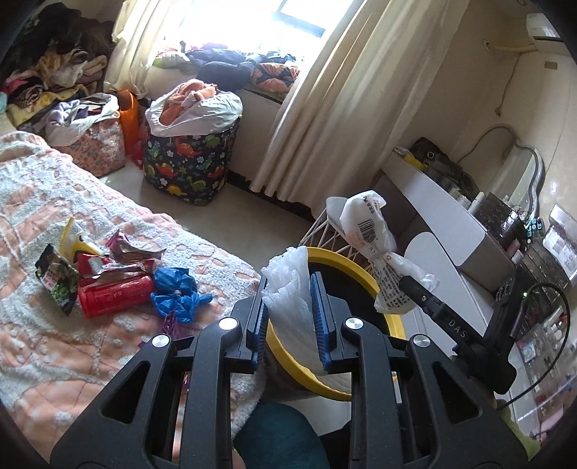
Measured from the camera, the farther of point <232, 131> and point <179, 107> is point <232, 131>.
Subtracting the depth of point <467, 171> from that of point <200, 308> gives -78 centimetres.
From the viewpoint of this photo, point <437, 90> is 95 centimetres away.
